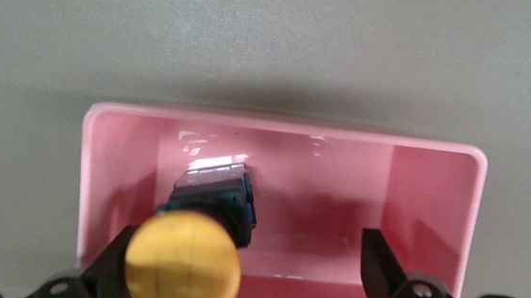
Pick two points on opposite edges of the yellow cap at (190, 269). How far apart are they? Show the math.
True size ~ 3.7 cm
Endpoints: (125, 269), (239, 269)
Size in the image = 239 - 125 = 114 px
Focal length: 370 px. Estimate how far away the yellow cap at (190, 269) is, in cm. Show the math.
Distance = focal length * true size / size in the image = 370 * 3.7 / 114 = 12.0 cm
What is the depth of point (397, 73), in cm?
20.1
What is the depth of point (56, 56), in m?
0.189
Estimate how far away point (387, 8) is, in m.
0.196
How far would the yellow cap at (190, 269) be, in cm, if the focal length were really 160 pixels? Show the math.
Distance = focal length * true size / size in the image = 160 * 3.7 / 114 = 5.2 cm
